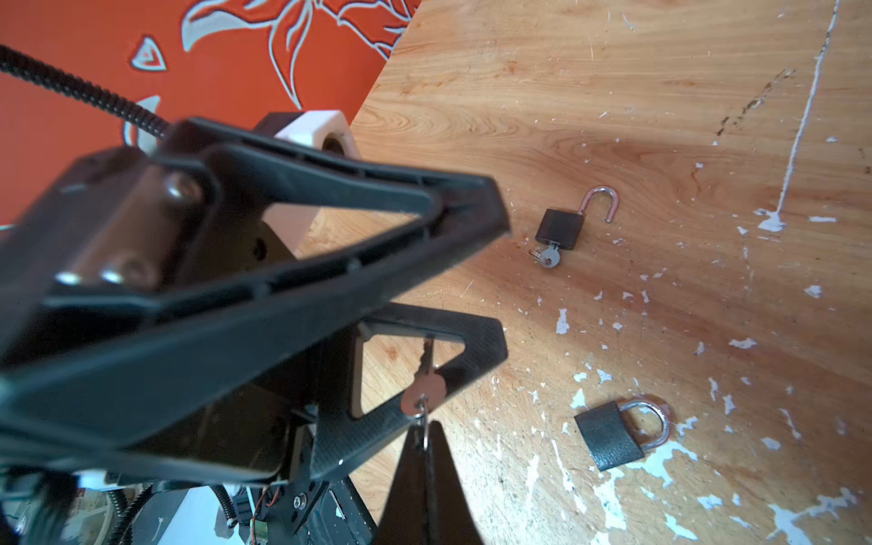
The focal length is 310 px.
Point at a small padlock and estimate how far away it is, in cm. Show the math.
Location: (616, 449)
Edges: (587, 445), (665, 415)
Apparent size = sqrt((665 - 587)**2 + (445 - 415)**2) = 84 px
Actual size ~ 5.1 cm
Depth = focal length * actual size / apparent size = 310 * 5.1 / 84 = 18.8 cm
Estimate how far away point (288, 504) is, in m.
0.331
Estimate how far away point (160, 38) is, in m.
0.411
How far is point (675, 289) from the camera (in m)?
0.212
